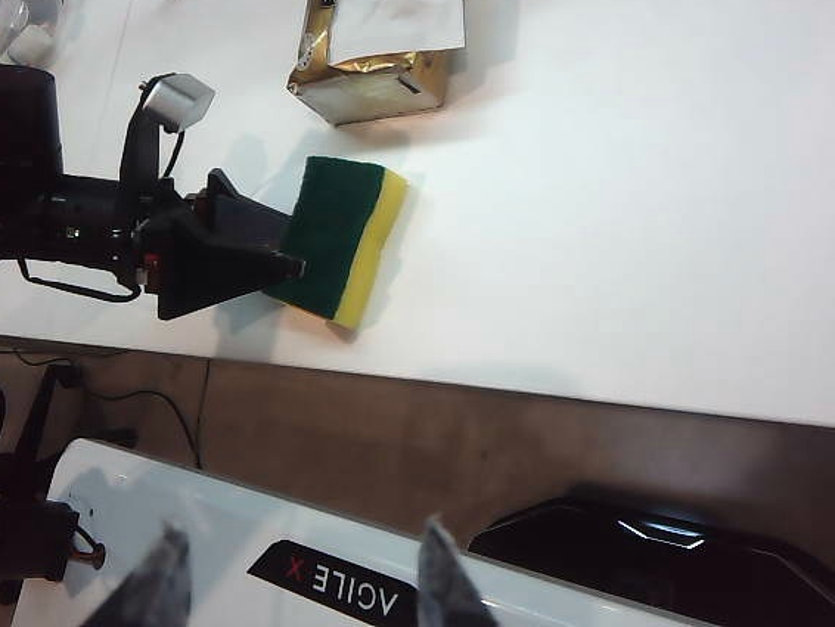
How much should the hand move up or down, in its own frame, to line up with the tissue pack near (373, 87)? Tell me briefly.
Move the gripper 4 centimeters down.
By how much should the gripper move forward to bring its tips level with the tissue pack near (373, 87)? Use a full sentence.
Projected onto the approach axis, the distance from the fingertips to the tissue pack near (373, 87) comes to 36 centimeters.
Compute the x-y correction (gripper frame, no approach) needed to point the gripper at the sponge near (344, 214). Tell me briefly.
The gripper should go 2 centimeters left and 11 centimeters down.
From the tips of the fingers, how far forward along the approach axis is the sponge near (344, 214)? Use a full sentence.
The gripper's remaining advance to be level with the sponge near (344, 214) is 32 centimeters.
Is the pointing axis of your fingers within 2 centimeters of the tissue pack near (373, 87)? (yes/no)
No.
